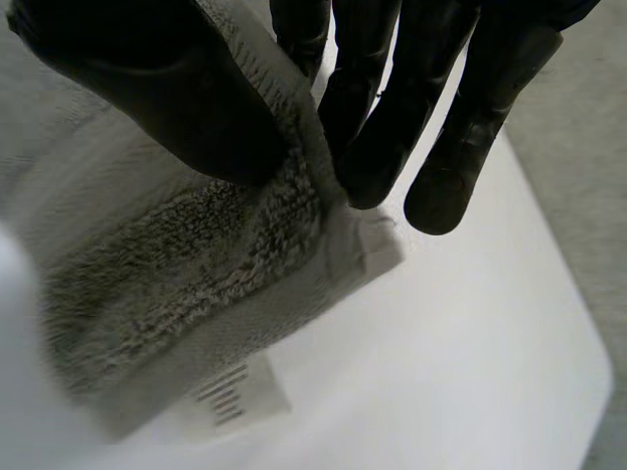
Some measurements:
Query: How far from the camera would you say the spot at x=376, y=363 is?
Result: Close to 32.2 cm.
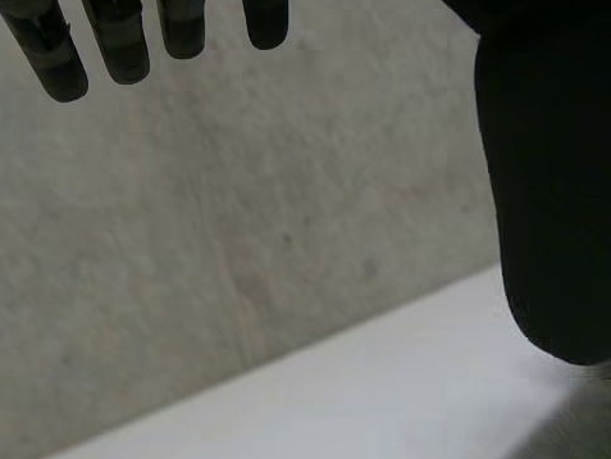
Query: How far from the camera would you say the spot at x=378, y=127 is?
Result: Close to 75.4 cm.
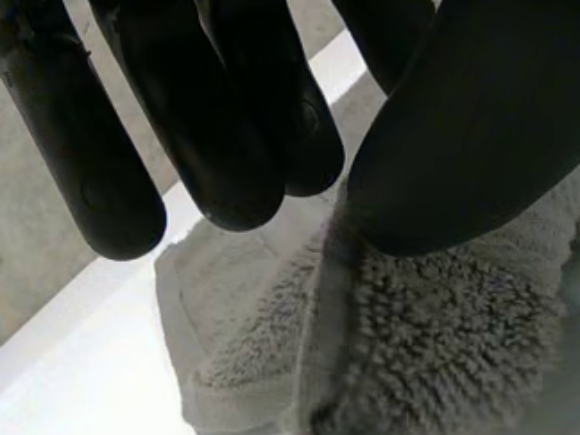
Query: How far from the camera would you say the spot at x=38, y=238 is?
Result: Close to 64.3 cm.
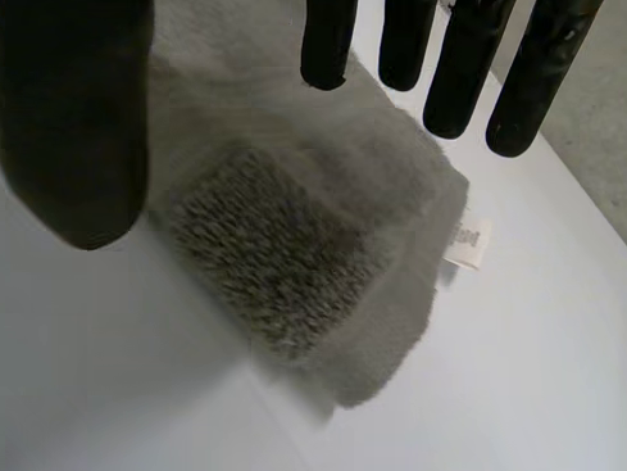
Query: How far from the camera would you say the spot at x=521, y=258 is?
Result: Close to 36.5 cm.
